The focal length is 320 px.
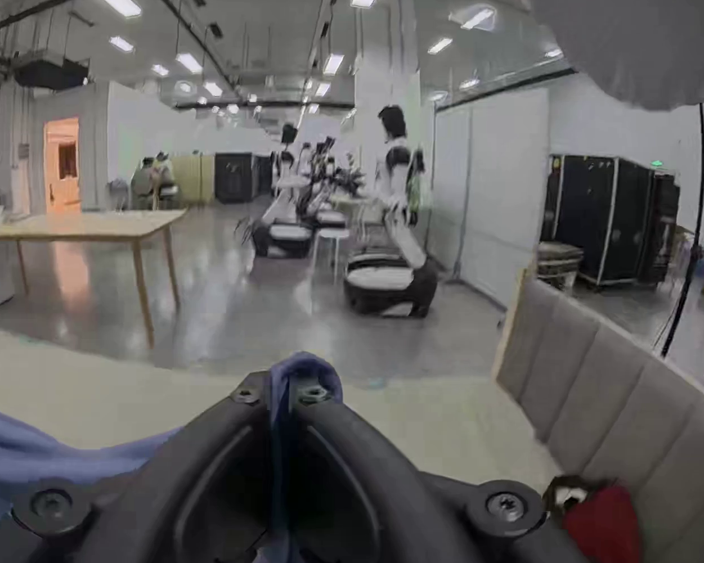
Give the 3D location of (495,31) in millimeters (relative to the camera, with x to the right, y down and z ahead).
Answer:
(3993, -5879, 5878)

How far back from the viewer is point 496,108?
2406 mm

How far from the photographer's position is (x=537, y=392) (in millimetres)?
786

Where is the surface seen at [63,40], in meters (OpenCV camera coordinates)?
(-6.493, -5.647, 3.732)

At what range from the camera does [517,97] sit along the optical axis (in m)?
2.127

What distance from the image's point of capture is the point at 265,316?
2304mm

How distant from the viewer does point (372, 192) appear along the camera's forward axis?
2.106m

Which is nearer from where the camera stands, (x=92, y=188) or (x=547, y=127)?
(x=547, y=127)

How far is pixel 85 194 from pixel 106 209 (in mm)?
692

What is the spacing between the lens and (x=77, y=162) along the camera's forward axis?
15.727ft

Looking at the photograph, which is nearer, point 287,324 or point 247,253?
point 287,324

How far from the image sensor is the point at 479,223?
286.1 cm

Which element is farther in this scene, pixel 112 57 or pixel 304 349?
pixel 112 57

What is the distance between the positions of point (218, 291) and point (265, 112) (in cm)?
617.9

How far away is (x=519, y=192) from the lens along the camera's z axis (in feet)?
7.600

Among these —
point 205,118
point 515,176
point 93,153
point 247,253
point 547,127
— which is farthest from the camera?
point 205,118

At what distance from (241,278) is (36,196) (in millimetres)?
6585

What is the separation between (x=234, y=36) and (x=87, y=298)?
8.224 m

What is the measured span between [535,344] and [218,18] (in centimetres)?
888.1

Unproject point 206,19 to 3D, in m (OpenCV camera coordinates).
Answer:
(-3.319, -6.539, 5.516)

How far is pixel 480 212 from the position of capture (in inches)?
111.71

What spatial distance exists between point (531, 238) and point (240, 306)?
91.97 inches

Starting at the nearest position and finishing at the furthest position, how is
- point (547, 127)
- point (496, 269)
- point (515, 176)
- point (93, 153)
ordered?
point (547, 127) < point (515, 176) < point (496, 269) < point (93, 153)
